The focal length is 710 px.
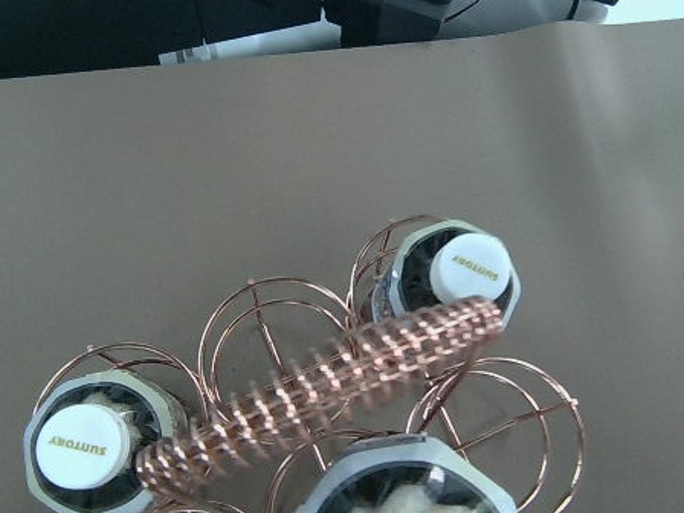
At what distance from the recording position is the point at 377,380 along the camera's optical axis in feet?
0.915

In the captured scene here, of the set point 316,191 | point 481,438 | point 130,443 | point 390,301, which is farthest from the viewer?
point 316,191

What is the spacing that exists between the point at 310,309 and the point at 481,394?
13.1 centimetres

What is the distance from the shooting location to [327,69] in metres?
0.549

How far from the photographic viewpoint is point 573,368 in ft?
1.631

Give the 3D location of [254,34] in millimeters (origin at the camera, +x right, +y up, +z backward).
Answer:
(-78, 198, -627)

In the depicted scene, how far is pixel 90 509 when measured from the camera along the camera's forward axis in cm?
31.7

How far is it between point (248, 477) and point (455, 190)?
0.249 metres

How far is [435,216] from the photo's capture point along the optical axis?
1.712 ft

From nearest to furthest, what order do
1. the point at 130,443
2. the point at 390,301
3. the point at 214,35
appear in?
the point at 130,443 → the point at 390,301 → the point at 214,35

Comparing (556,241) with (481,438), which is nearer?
(481,438)

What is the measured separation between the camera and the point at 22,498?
45.1 centimetres

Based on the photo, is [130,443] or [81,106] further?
[81,106]

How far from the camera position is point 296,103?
1.768 feet

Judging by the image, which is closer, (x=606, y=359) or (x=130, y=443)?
(x=130, y=443)

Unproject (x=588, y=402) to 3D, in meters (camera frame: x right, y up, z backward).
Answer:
(0.170, -0.101, -0.491)

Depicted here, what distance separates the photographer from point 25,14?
527mm

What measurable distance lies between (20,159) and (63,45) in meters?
0.115

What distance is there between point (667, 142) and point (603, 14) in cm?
20.8

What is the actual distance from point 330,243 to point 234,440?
249mm

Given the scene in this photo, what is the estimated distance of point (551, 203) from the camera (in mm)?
531

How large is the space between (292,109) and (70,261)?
7.60 inches

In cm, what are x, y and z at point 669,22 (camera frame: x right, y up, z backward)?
(27.6, 19.7, -58.3)
